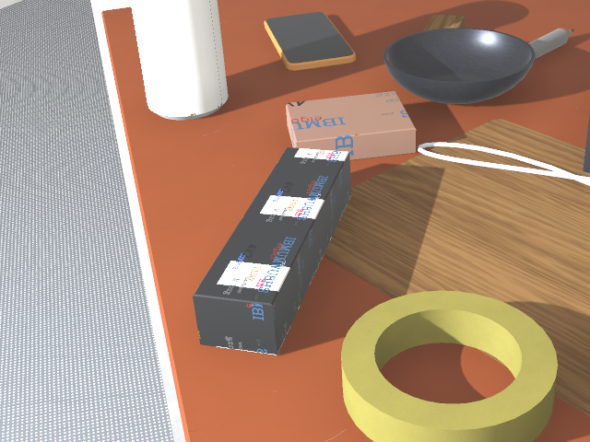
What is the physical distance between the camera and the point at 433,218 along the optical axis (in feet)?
2.068

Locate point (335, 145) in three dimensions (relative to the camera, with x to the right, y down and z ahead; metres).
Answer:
(0.031, -0.059, 0.704)

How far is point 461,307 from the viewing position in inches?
19.82

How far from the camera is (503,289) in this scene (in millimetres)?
555

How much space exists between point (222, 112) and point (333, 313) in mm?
316

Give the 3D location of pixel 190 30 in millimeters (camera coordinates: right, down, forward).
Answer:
(-88, -159, 754)

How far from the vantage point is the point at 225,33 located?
3.233 ft

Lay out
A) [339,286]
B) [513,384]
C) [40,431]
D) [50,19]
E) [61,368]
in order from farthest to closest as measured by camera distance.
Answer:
1. [50,19]
2. [61,368]
3. [40,431]
4. [339,286]
5. [513,384]

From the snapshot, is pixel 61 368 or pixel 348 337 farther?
pixel 61 368

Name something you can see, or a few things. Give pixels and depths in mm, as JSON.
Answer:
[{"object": "box", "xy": [353, 125], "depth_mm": 716}]

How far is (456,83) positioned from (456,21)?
19.8 centimetres

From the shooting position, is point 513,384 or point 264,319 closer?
point 513,384

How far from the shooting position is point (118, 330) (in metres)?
2.023

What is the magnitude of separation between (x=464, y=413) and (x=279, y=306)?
0.417 feet

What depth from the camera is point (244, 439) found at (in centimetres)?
46.1

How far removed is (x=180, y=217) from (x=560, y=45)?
1.454 feet

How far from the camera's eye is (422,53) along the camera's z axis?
847 mm

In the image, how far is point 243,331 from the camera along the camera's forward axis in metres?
0.512
